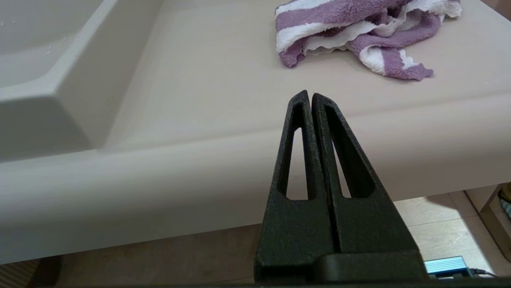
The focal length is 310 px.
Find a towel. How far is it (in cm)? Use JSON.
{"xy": [367, 11], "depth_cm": 26.5}
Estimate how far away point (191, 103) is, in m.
0.255
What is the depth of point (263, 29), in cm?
32.2
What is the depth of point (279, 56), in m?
0.289
